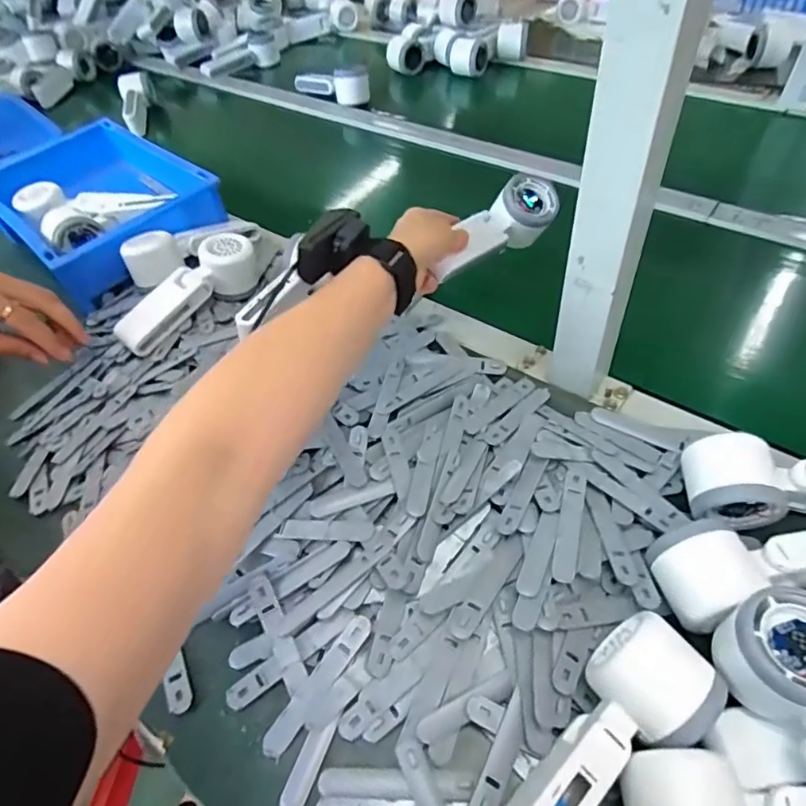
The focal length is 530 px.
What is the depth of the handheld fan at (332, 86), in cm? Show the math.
Opposite edges: (295, 90), (369, 81)
Real size ≈ 13.6 cm
Size in the image = √((369 − 295)² + (90 − 81)²) = 75 px
Depth = focal length × real size ÷ size in the image = 530 × 13.6 ÷ 75 = 96.1 cm
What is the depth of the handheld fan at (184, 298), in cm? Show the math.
Opposite edges: (134, 354), (254, 239)
Real size ≈ 17.5 cm
Size in the image = √((254 − 134)² + (354 − 239)²) = 166 px
Depth = focal length × real size ÷ size in the image = 530 × 17.5 ÷ 166 = 55.9 cm
